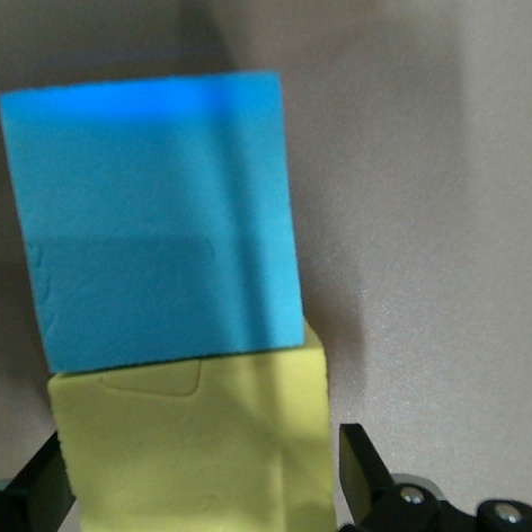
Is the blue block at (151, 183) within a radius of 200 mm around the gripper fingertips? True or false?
True
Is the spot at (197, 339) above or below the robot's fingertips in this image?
Above
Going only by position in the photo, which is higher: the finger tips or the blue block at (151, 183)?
The blue block at (151, 183)
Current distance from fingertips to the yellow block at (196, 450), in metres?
0.06
